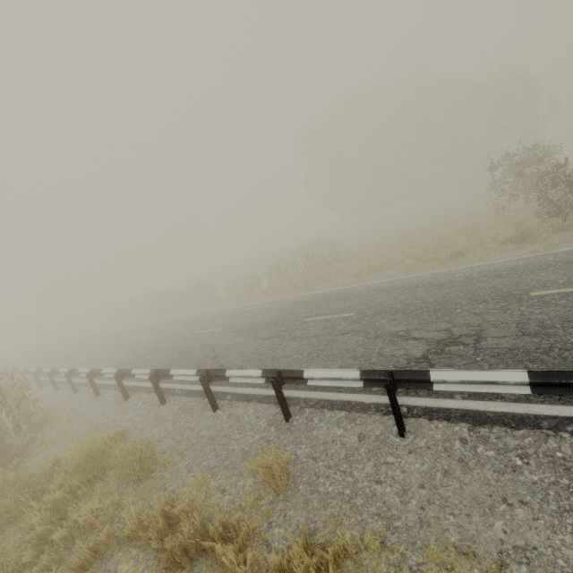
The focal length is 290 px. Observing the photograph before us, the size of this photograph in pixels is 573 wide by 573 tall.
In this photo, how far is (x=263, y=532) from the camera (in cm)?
328

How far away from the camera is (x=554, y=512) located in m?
2.69

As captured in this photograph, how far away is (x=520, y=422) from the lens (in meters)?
3.60

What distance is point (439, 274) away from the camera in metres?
9.89

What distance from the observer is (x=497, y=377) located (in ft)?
11.2

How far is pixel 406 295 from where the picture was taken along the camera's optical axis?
873 cm

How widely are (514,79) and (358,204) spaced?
20056 mm

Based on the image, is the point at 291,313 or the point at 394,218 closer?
the point at 291,313

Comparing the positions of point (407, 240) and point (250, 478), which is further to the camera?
point (407, 240)

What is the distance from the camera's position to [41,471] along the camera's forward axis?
5.78 meters

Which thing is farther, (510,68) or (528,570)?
(510,68)

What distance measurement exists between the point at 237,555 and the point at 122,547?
1903 millimetres

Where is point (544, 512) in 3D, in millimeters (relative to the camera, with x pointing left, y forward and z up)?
(-2449, 2717, -2144)

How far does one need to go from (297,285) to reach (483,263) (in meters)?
9.38

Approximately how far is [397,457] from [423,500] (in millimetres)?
642

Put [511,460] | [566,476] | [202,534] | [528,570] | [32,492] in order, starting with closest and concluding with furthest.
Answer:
[528,570]
[566,476]
[511,460]
[202,534]
[32,492]

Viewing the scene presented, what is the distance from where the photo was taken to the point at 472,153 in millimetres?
33281

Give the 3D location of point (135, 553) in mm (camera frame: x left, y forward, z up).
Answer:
(1951, 3705, -3456)

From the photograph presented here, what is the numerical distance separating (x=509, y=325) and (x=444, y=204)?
109 ft

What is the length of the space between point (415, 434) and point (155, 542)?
3670mm

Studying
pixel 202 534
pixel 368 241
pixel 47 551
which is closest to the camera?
pixel 202 534

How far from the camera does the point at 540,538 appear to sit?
2.55 metres

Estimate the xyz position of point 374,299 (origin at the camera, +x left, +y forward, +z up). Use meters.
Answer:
(-2.86, 9.30, -0.42)
